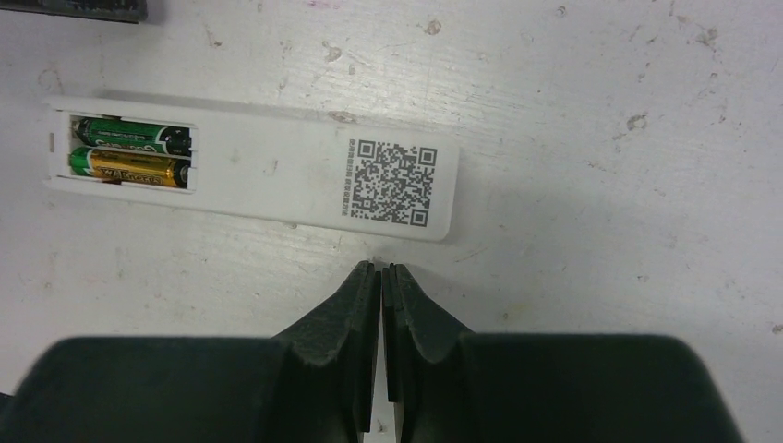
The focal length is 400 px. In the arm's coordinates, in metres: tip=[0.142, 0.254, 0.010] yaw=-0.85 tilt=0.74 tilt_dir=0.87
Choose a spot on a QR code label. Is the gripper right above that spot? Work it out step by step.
QR code label: at (390, 171)
Going straight down, the gripper lands at: (380, 269)
Error right in the picture ≈ 0.005 m
Error up in the picture ≈ 0.036 m
Picture right, in the arm's axes = (cos(yaw), sin(yaw)) = (cos(-0.85), sin(-0.85)) = (0.660, -0.751)
Picture up, in the arm's axes = (-sin(yaw), cos(yaw)) = (0.751, 0.660)
Move = error right × picture right + error up × picture up = 0.005 × (0.660, -0.751) + 0.036 × (0.751, 0.660) = (0.030, 0.020) m
Target = tip + move = (0.142, 0.254) + (0.030, 0.020) = (0.172, 0.274) m
Length of the move = √(0.030² + 0.020²) = 0.036 m
Lined up (within 0.02 m)? 0.036 ≥ 0.02, so no
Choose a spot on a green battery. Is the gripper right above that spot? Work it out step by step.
Green battery: at (104, 133)
Going straight down, the gripper lands at: (380, 269)
Error right in the picture ≈ -0.096 m
Error up in the picture ≈ 0.050 m
Picture right, in the arm's axes = (cos(yaw), sin(yaw)) = (cos(-0.85), sin(-0.85)) = (0.660, -0.751)
Picture up, in the arm's axes = (-sin(yaw), cos(yaw)) = (0.751, 0.660)
Move = error right × picture right + error up × picture up = -0.096 × (0.660, -0.751) + 0.050 × (0.751, 0.660) = (-0.026, 0.105) m
Target = tip + move = (0.142, 0.254) + (-0.026, 0.105) = (0.116, 0.359) m
Length of the move = √((-0.026)² + 0.105²) = 0.108 m
Lined up (within 0.02 m)? 0.108 ≥ 0.02, so no
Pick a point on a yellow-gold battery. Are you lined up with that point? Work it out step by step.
Yellow-gold battery: at (126, 166)
Going straight down, the gripper lands at: (380, 269)
Error right in the picture ≈ -0.088 m
Error up in the picture ≈ 0.038 m
Picture right, in the arm's axes = (cos(yaw), sin(yaw)) = (cos(-0.85), sin(-0.85)) = (0.660, -0.751)
Picture up, in the arm's axes = (-sin(yaw), cos(yaw)) = (0.751, 0.660)
Move = error right × picture right + error up × picture up = -0.088 × (0.660, -0.751) + 0.038 × (0.751, 0.660) = (-0.030, 0.091) m
Target = tip + move = (0.142, 0.254) + (-0.030, 0.091) = (0.112, 0.345) m
Length of the move = √((-0.030)² + 0.091²) = 0.096 m
Lined up (within 0.02 m)? 0.096 ≥ 0.02, so no
